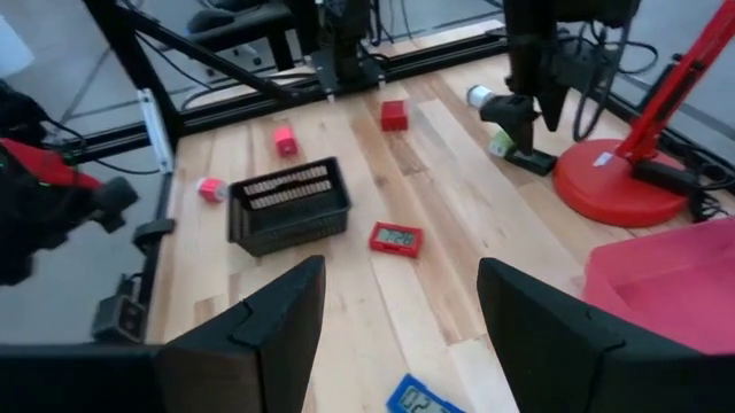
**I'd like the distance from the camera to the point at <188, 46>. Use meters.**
Approximately 0.627 meters.

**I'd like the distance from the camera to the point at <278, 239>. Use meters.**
Approximately 0.461 meters.

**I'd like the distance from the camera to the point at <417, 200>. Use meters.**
Approximately 0.520 meters.

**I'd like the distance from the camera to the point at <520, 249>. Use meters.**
Approximately 0.439 meters.

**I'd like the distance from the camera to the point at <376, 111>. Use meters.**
Approximately 0.697 meters.

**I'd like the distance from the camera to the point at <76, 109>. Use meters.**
Approximately 2.856 meters.

